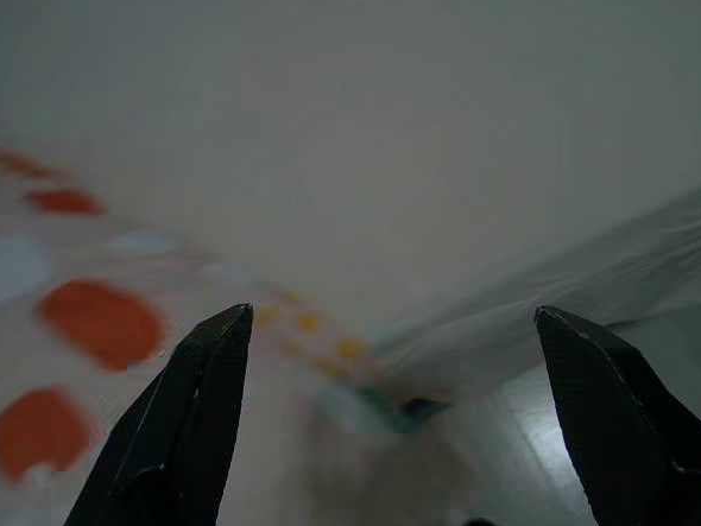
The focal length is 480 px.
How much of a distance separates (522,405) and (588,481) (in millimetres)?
720

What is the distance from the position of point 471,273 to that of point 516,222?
0.181 ft

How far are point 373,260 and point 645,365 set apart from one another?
310mm

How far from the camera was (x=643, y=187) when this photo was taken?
1.251ft

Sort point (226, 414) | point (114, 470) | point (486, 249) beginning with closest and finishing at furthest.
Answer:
1. point (114, 470)
2. point (226, 414)
3. point (486, 249)

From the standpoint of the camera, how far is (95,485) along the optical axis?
0.218 feet

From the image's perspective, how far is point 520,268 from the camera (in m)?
0.39

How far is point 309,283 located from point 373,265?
0.178ft

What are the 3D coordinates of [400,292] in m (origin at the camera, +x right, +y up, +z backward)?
(0.039, -0.023, -0.382)

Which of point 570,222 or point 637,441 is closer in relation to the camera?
point 637,441

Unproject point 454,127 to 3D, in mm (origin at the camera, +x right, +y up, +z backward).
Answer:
(91, 119, -421)

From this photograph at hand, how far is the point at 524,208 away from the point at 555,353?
12.09 inches

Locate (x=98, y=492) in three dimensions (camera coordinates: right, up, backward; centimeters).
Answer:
(-3.4, -3.1, -6.6)

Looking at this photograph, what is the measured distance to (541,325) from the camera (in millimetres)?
109

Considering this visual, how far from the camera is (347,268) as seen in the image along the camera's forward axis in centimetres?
39.4

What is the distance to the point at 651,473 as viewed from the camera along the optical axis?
72 millimetres

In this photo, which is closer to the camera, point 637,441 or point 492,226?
point 637,441

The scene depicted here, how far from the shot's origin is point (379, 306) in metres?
0.38

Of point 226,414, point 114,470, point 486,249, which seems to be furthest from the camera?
point 486,249

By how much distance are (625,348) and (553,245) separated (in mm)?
318

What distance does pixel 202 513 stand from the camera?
0.08m

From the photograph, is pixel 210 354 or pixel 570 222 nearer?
pixel 210 354

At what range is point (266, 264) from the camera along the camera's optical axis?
1.336 ft
